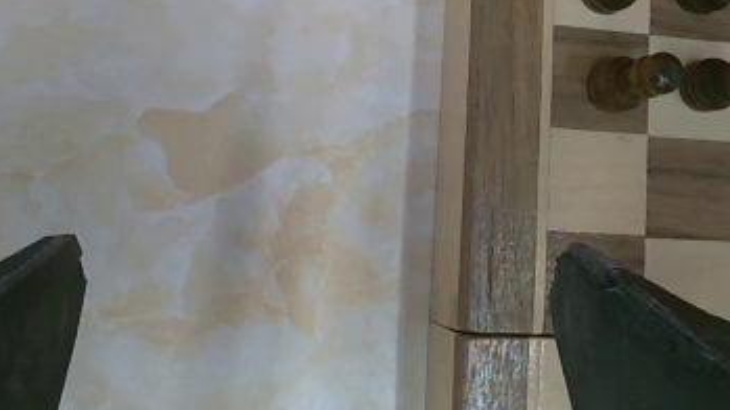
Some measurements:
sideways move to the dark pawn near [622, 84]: Right: 8.5 centimeters
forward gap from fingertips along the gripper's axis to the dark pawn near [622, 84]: 7.9 centimeters
